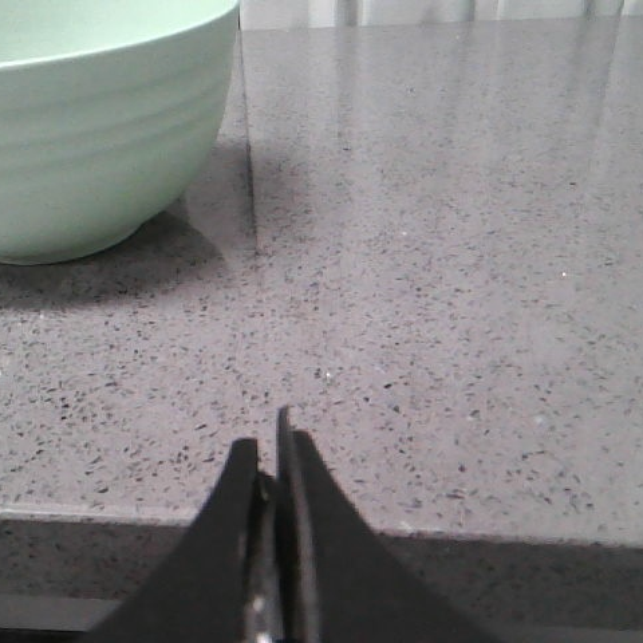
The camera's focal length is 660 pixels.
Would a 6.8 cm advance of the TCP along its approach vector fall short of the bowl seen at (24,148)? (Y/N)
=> Y
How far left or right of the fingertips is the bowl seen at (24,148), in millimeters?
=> left by 82 mm
